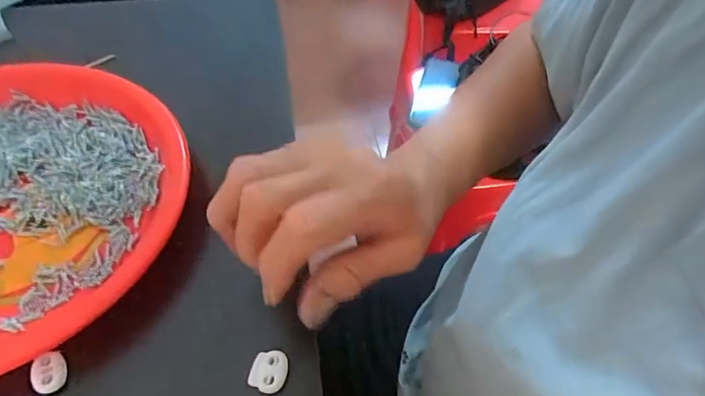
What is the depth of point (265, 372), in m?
0.242
